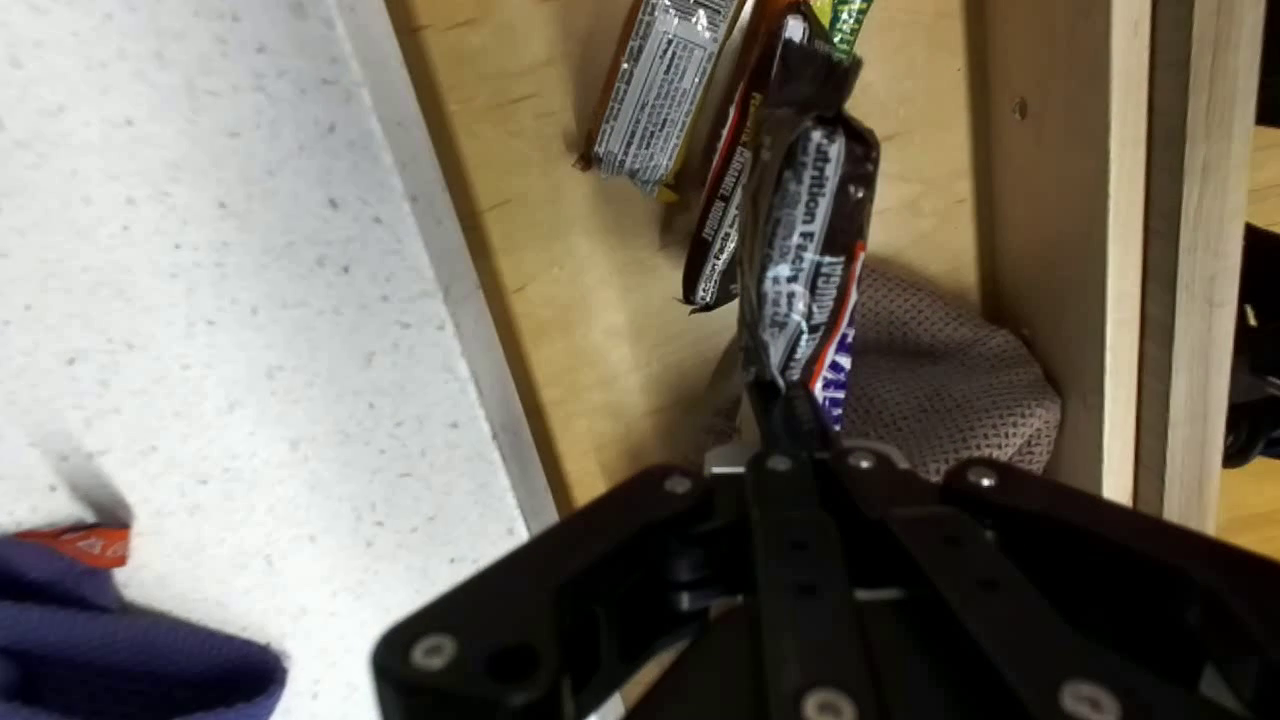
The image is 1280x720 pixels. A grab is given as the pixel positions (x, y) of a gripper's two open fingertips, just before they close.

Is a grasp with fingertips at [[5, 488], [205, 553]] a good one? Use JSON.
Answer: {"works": true}

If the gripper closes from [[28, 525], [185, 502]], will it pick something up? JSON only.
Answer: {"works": true}

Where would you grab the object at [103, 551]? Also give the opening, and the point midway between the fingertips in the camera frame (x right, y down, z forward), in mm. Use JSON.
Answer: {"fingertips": [[8, 510], [203, 553]], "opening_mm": 53, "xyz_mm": [-155, 52, 210]}

